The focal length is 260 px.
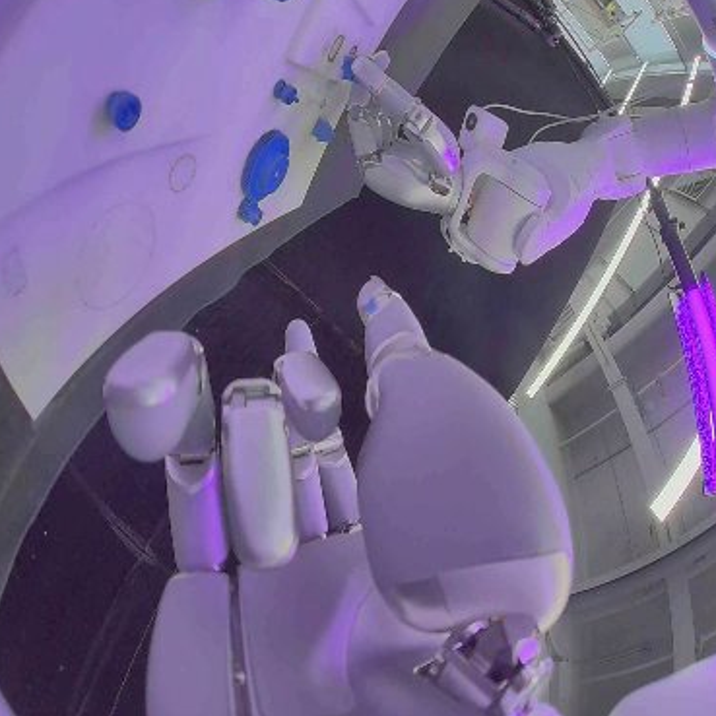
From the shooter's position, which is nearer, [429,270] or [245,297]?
[245,297]

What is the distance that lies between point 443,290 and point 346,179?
2.193ft

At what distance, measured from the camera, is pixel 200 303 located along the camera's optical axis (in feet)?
0.928

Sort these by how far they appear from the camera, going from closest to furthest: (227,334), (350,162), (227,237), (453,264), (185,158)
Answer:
(185,158) < (227,237) < (350,162) < (227,334) < (453,264)

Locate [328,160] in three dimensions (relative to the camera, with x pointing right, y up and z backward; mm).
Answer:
(-50, 263, -390)

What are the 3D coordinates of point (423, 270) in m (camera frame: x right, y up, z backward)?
(0.275, 0.297, -1.058)

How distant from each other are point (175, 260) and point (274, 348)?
682 mm

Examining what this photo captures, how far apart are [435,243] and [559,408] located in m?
2.616

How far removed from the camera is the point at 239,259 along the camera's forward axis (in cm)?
31.8

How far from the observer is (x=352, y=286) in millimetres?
1068

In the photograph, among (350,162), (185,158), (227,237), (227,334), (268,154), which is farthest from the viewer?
(227,334)

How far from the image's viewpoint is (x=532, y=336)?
44.65 inches

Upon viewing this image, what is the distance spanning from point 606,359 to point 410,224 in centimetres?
240.4

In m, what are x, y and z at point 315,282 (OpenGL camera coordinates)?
(-0.176, 0.251, -1.059)

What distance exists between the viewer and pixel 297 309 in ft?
3.199

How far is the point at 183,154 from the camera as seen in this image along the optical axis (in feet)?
0.441

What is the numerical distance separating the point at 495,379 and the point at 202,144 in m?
1.340

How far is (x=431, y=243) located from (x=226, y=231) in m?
0.933

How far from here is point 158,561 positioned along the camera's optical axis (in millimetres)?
467

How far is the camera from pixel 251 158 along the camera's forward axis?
0.664 feet

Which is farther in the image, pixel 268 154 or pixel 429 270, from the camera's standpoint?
pixel 429 270

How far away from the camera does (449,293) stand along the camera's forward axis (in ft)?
3.571

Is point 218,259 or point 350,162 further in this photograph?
point 350,162
